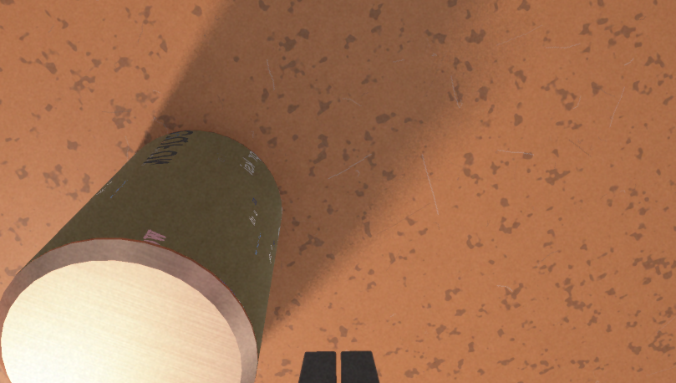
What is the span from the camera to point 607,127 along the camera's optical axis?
0.245 meters

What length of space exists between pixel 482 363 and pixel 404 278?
6.8 centimetres

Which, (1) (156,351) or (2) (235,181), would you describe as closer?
(1) (156,351)

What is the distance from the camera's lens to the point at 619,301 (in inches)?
11.05

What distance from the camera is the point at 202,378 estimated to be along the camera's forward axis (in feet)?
0.511

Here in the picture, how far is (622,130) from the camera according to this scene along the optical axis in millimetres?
246

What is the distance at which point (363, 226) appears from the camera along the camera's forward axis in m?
0.261

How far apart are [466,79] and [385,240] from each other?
0.272ft

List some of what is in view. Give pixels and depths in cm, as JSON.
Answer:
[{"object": "can", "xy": [151, 279], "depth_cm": 14.3}]

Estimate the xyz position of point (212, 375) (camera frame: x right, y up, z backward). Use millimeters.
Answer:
(-35, -52, -155)

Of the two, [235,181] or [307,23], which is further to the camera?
[307,23]

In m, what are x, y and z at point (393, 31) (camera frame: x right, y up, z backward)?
(0.023, 0.066, -0.227)

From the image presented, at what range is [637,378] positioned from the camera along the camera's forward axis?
30.0 cm

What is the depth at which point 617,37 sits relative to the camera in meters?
0.231

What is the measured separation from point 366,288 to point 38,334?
158mm

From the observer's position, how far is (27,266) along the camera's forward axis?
0.475ft

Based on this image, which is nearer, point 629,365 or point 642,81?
point 642,81

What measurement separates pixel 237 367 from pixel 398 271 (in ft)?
0.428
